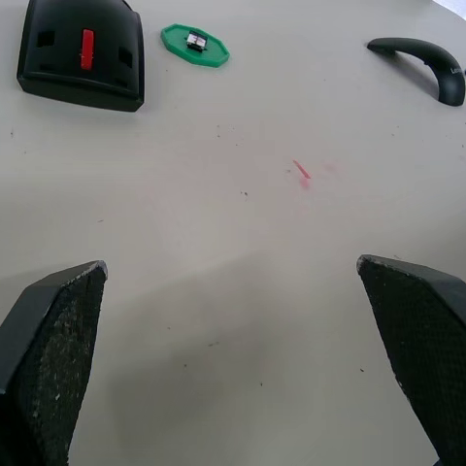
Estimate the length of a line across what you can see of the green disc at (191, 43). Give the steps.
Physical size ~ 4.5 cm
Edge pixels: (163, 30), (226, 61)
Apparent size = sqrt((226 - 163)**2 + (61 - 30)**2) = 70 px
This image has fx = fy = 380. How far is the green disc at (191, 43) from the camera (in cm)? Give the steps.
Depth = focal length * physical size / apparent size = 380 * 4.5 / 70 = 24.4 cm
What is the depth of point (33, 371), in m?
0.060
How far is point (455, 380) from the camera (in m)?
0.066
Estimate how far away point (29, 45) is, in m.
0.170
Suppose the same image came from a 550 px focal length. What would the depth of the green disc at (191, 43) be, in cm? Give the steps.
Depth = focal length * physical size / apparent size = 550 * 4.5 / 70 = 35.4 cm
